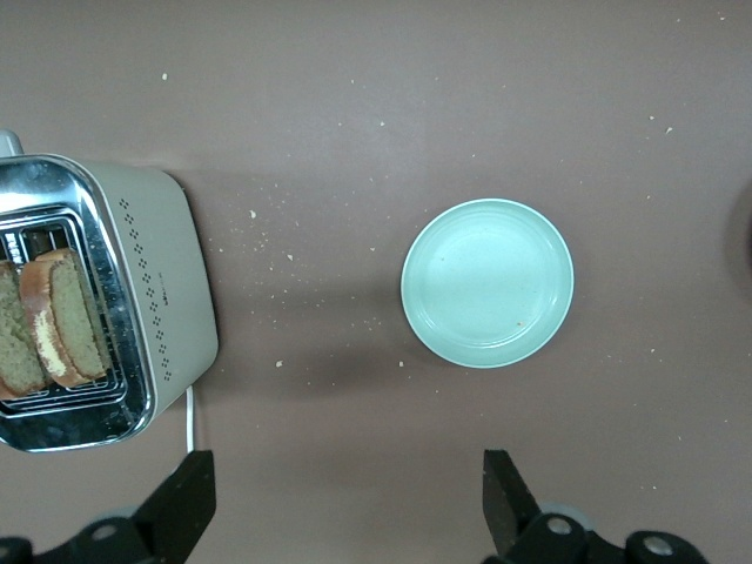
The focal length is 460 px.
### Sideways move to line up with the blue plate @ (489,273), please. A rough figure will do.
14 cm right

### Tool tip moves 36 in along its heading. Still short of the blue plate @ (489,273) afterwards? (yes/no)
no

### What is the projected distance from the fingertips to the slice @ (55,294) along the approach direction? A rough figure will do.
approximately 17 cm

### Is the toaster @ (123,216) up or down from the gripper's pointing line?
up

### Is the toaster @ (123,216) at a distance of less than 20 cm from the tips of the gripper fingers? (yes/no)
no

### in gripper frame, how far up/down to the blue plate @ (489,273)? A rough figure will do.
5 cm up

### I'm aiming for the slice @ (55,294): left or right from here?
left

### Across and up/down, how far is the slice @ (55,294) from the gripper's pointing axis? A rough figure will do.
22 cm left, 4 cm up

